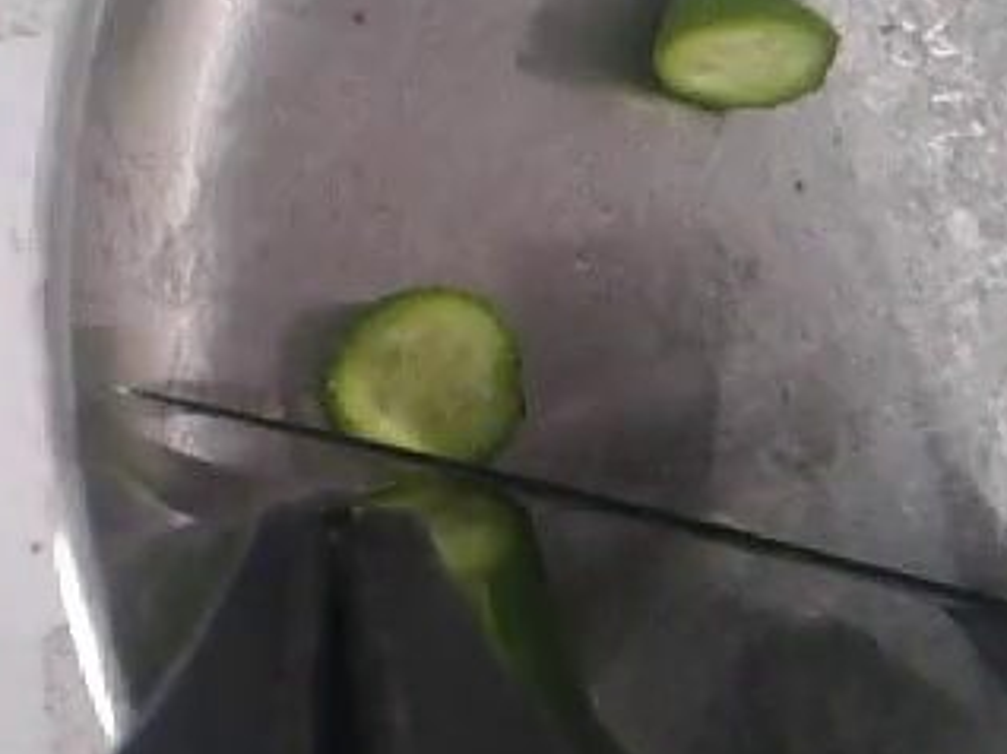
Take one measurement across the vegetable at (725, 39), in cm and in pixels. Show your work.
Actual size ~ 2.2 cm
Endpoints: (666, 13), (823, 82)
Apparent size = sqrt((823 - 666)**2 + (82 - 13)**2) = 171 px
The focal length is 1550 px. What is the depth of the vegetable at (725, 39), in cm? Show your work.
Depth = focal length * actual size / apparent size = 1550 * 2.2 / 171 = 19.9 cm
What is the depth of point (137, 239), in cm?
18.2
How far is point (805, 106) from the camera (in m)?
0.22
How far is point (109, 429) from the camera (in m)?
0.17
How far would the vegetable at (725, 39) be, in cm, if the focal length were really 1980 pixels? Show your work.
Depth = focal length * actual size / apparent size = 1980 * 2.2 / 171 = 25.5 cm
